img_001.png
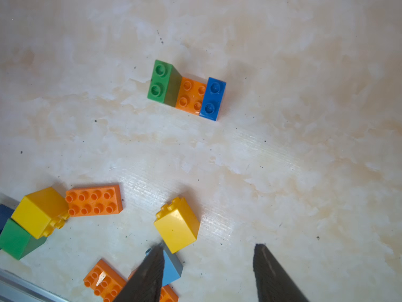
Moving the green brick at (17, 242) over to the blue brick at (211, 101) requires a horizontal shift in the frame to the right.
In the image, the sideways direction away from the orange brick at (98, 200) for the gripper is right.
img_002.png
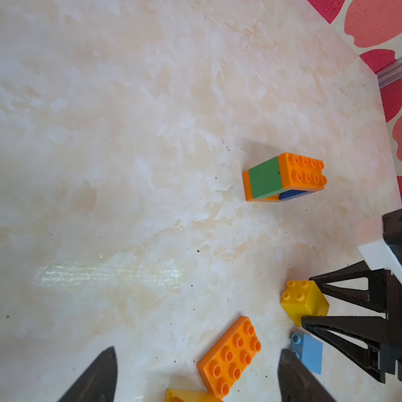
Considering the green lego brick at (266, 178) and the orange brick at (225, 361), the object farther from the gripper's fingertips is the green lego brick.
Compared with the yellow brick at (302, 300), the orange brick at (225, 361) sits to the left in the photo.
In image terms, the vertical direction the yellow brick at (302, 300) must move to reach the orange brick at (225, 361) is down.
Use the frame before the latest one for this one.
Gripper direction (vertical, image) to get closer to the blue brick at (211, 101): up.
